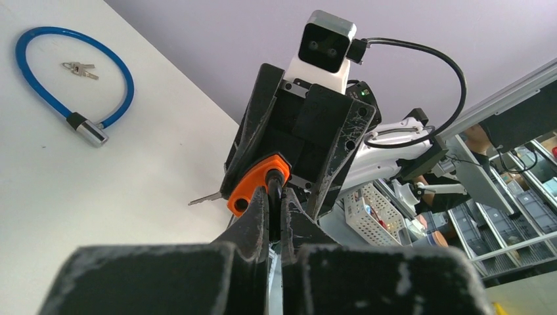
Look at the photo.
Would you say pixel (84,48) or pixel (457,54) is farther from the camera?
pixel (457,54)
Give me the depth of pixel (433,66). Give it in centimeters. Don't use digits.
sixty-eight centimetres
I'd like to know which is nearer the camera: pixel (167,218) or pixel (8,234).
pixel (8,234)
